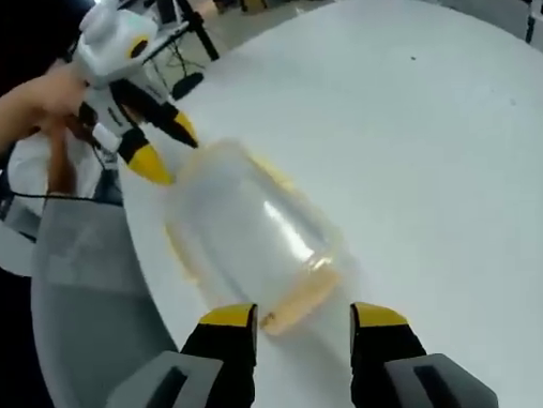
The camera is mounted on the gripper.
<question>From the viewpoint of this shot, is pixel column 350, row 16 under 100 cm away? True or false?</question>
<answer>true</answer>
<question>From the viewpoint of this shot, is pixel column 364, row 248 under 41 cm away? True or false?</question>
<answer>true</answer>
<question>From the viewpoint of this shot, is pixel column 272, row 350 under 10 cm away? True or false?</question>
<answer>false</answer>
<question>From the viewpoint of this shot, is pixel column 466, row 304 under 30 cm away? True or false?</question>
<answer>true</answer>
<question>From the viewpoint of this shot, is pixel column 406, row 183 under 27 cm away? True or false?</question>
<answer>true</answer>
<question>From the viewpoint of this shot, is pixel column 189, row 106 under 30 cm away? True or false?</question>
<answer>false</answer>
